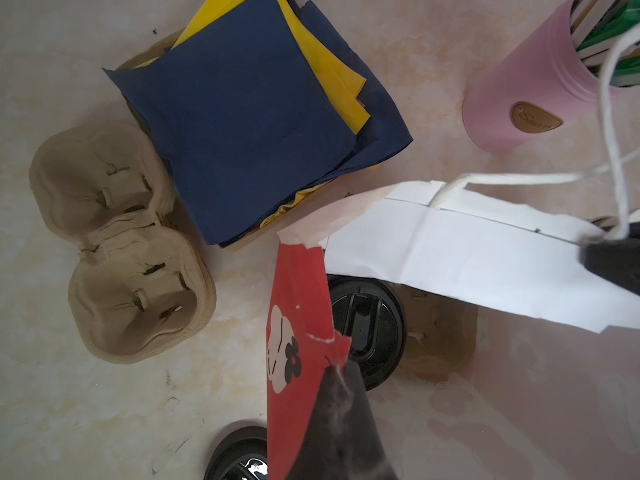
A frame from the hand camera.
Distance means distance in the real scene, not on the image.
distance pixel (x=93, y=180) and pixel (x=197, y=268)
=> 156 mm
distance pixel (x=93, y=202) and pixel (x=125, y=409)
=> 211 mm
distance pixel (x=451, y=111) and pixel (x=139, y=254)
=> 425 mm
